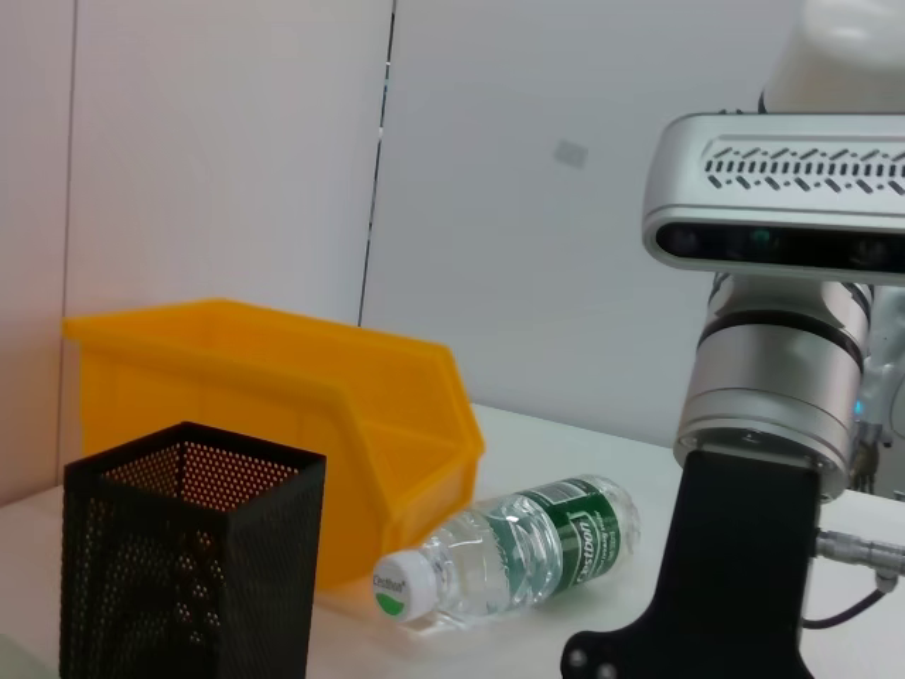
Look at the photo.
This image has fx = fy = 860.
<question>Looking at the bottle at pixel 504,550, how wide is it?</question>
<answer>I'd put it at 2 inches.</answer>
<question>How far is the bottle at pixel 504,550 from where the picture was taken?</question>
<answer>Its depth is about 17 inches.</answer>
